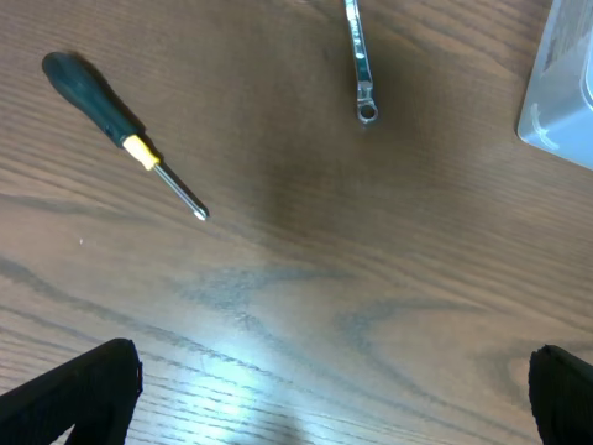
Is the screwdriver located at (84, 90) left or right of the robot hand?
Left.
Is the shiny metal wrench left or right of the robot hand?
Right.
What advance is still needed to bring the fingertips level with the screwdriver in cm?
Approx. 20.4 cm.
How far must the end effector move forward until its tips are level with the shiny metal wrench in cm?
Approx. 23.5 cm.
